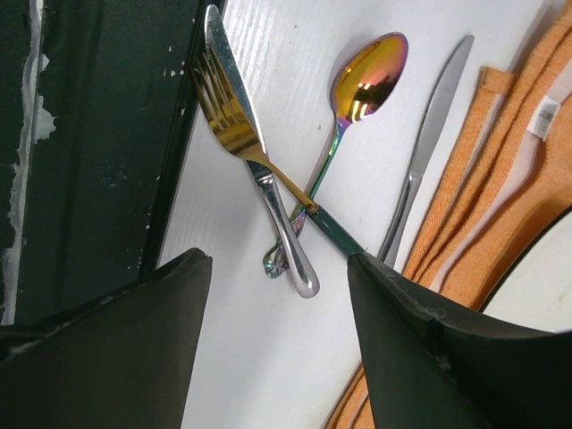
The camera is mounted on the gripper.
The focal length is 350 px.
Measured from the camera, the closer of the gold fork at 223,116 and the knife at 435,116 is the gold fork.
Measured from the camera, the closer of the point at 377,223 and the shiny spoon at 368,75 is the shiny spoon at 368,75.
Measured from the camera, the closer of the point at 237,197 and the point at 297,391 is the point at 237,197.
Measured from the camera, the closer of the point at 295,366 and the point at 143,171 is the point at 143,171.
Measured from the camera, the closer of the point at 460,261 and the point at 315,93 is the point at 315,93.
